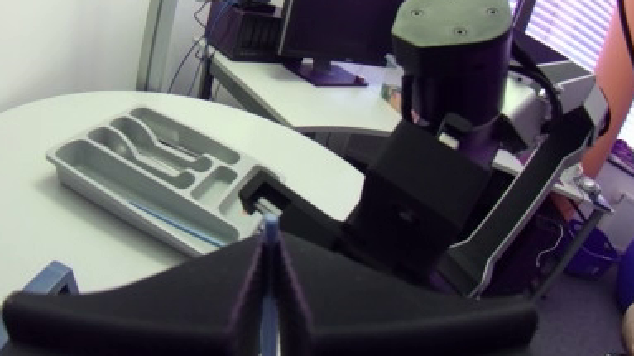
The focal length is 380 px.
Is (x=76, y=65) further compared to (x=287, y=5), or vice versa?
(x=287, y=5)

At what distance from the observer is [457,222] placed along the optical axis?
0.411 feet

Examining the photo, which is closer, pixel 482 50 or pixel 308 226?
pixel 482 50

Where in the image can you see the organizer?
(123,201)

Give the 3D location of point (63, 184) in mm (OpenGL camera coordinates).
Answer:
(-427, -20, -534)

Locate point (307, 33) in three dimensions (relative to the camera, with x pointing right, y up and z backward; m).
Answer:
(-0.028, 0.507, -1.260)

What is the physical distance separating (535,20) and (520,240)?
5.159ft

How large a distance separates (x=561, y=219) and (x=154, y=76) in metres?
1.807

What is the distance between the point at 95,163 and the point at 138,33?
802 millimetres

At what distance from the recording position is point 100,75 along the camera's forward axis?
1028 millimetres

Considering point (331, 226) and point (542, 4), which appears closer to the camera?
point (331, 226)

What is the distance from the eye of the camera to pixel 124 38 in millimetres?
1087

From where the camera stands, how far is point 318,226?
17.7 centimetres

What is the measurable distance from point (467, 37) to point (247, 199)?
0.447 feet

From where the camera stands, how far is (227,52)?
135.3 cm

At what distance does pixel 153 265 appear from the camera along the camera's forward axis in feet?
1.593

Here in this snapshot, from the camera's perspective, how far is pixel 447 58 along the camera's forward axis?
15.2 cm

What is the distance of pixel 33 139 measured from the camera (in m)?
0.592
